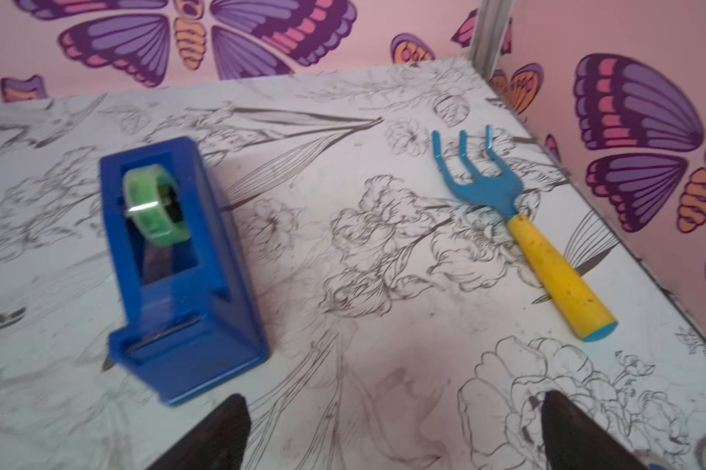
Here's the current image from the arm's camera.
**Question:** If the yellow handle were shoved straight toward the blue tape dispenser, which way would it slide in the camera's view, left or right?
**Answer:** left

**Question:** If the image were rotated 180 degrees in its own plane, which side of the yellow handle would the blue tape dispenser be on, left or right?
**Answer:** right

